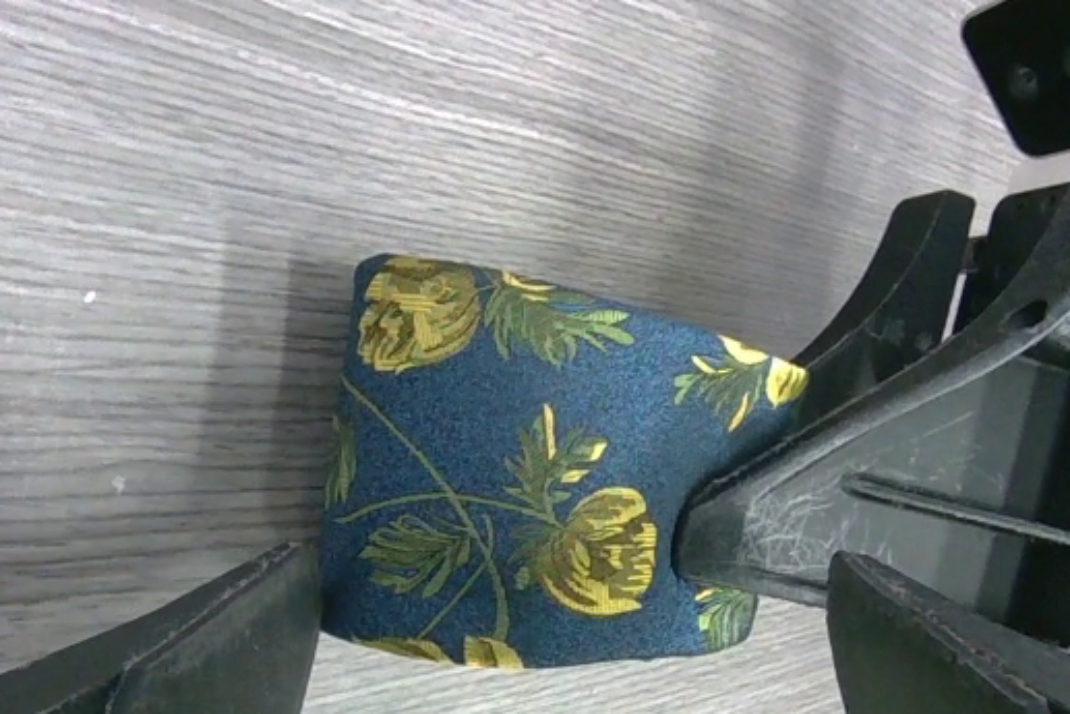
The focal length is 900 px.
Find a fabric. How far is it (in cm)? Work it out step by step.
Location: (545, 408)
Opposite edges: (531, 666), (585, 295)
Apparent span = sqrt((585 - 531)^2 + (666 - 295)^2) = 375 px
Real span: about 6.1 cm
Depth = focal length * real span / apparent span = 900 * 6.1 / 375 = 14.6 cm
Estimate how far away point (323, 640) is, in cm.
17.6
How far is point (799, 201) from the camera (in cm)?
26.0
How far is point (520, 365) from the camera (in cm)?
14.4
